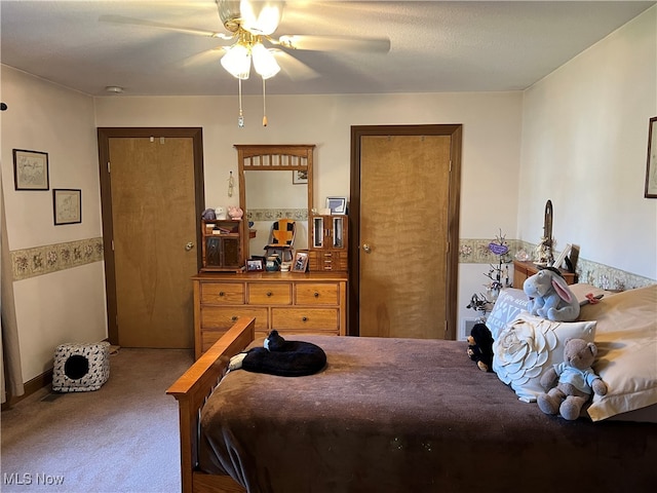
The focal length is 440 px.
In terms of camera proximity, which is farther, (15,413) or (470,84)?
(470,84)

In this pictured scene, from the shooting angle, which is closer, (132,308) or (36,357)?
(36,357)

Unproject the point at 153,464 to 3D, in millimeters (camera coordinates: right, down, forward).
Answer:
(-967, 1205, 2426)

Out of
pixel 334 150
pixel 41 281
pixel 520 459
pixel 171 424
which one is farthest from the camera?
pixel 334 150

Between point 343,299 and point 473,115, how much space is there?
1998 mm

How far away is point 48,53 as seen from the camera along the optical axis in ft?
9.07

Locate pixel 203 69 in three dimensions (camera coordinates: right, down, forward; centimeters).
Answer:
(-88, -125, 311)

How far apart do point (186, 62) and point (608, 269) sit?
9.52ft

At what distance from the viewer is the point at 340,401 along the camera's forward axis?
70.2 inches

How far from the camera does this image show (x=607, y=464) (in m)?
1.60

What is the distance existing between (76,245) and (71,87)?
133 centimetres

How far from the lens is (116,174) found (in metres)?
4.11

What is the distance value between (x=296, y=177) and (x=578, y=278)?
7.88 ft

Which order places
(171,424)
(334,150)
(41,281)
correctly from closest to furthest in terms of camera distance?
(171,424)
(41,281)
(334,150)

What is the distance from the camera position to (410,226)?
158 inches

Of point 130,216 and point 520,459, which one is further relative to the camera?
point 130,216

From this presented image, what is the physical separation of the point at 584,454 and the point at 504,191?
2.75 metres

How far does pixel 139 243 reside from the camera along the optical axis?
13.6 ft

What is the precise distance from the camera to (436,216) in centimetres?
401

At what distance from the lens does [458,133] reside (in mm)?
3912

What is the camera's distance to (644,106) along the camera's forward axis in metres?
2.19

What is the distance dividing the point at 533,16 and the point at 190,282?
11.2 ft

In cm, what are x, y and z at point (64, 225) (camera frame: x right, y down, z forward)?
(-219, -17, 364)
